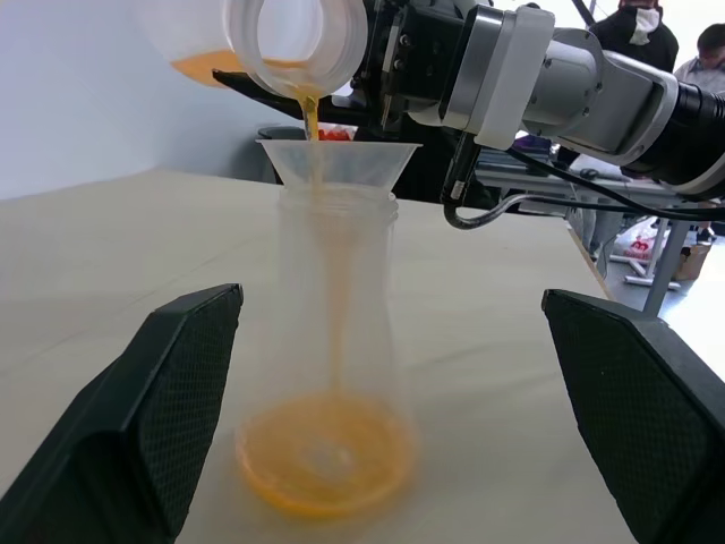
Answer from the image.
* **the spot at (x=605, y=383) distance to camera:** 7.7 centimetres.
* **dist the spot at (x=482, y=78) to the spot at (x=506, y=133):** 2.6 centimetres.
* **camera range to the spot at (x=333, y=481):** 20.6 centimetres.
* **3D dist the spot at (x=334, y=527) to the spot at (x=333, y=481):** 2.3 centimetres.
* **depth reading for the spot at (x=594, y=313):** 8.2 centimetres.
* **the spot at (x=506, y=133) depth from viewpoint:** 20.1 centimetres.
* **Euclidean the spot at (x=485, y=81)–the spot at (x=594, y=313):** 14.2 centimetres.
